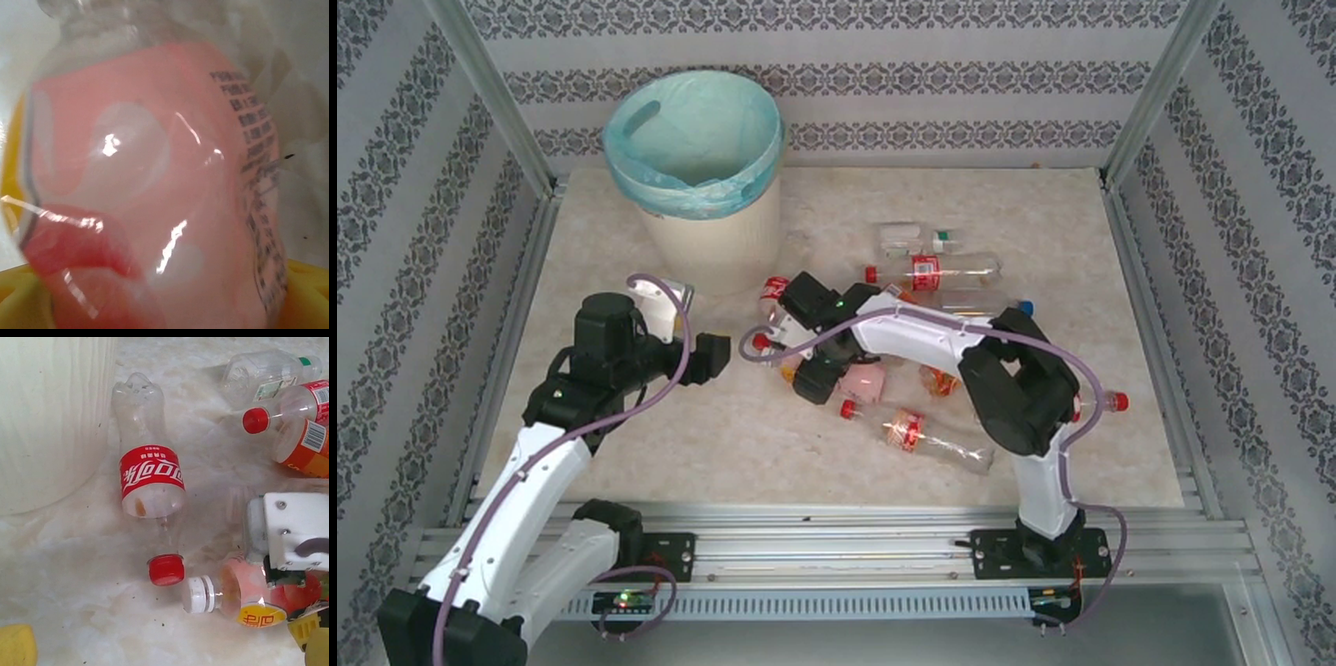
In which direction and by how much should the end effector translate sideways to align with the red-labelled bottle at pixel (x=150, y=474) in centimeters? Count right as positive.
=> -1.9
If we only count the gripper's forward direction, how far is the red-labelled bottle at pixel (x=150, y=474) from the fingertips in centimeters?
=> 21.3
